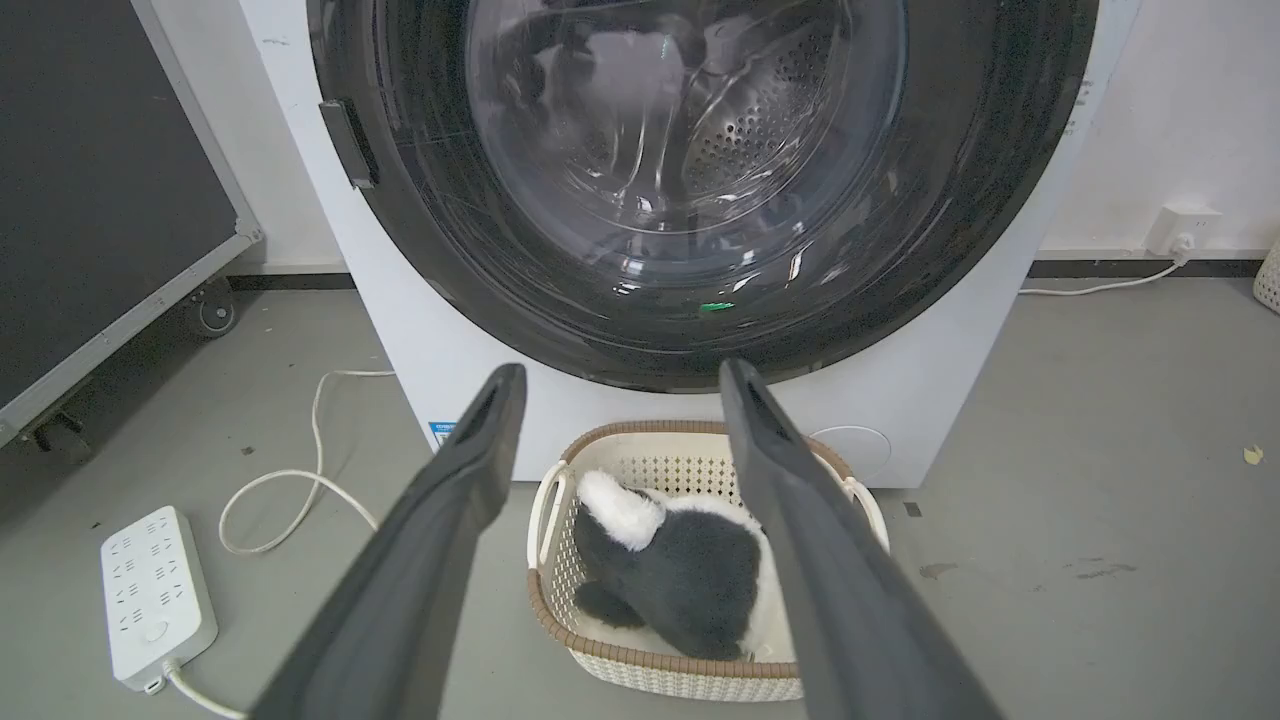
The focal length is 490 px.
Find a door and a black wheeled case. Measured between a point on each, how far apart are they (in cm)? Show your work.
Door: pixel (699, 251), depth ≈ 43.3 cm
Black wheeled case: pixel (101, 199), depth ≈ 75.0 cm
Difference across the image ≈ 95.0 cm
Depth difference = 75.0 - 43.3 = 31.7 cm
Distance = sqrt(difference across the image^2 + depth difference^2) = sqrt(95.0^2 + 31.7^2) = 100.1 cm
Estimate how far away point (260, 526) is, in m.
0.65
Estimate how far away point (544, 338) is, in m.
0.43
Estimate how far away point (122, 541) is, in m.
0.61
